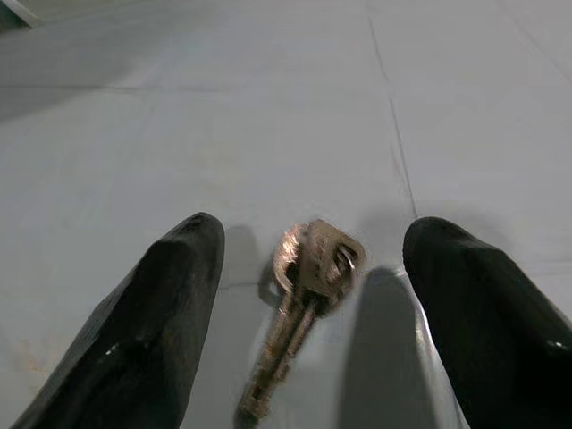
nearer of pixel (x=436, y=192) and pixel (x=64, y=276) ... pixel (x=64, y=276)
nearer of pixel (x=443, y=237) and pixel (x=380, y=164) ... pixel (x=443, y=237)
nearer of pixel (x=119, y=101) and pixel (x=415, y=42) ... pixel (x=119, y=101)
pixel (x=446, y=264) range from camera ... 7.8 centimeters
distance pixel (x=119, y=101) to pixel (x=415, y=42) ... 16.9 centimeters
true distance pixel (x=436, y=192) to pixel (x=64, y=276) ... 12.8 centimeters
